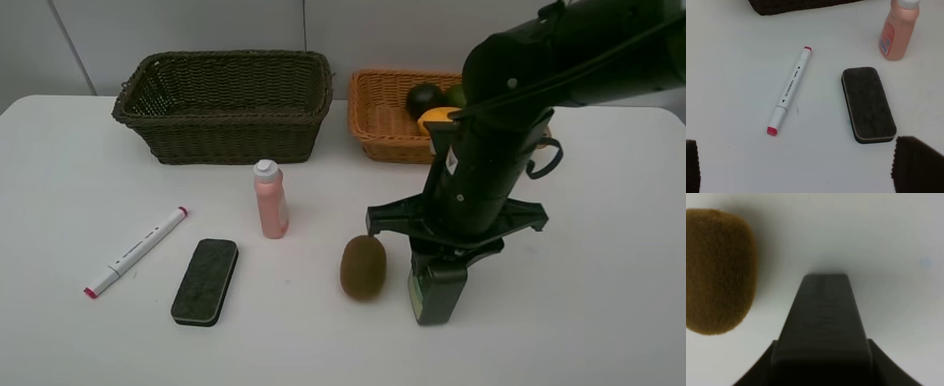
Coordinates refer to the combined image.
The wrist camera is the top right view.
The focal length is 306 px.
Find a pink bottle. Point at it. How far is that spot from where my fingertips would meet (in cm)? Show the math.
Where the fingertips would meet: pixel (794, 148), depth ≈ 12.4 cm
Pink bottle: pixel (898, 26), depth ≈ 43.0 cm
Ahead = object depth - fingertip depth = 43.0 - 12.4 = 30.6 cm
Right of the fingertips ≈ 15.3 cm
Down from the fingertips ≈ -9.6 cm
Straight-line distance = √(ahead² + right² + down²) = √(30.6² + 15.3² + (-9.6)²) = 35.5 cm
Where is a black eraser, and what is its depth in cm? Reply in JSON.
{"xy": [868, 104], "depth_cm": 42.3}
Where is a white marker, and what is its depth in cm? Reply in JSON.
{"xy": [789, 91], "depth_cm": 44.8}
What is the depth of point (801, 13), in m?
0.56
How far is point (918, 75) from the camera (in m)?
0.47
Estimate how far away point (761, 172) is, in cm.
38.9
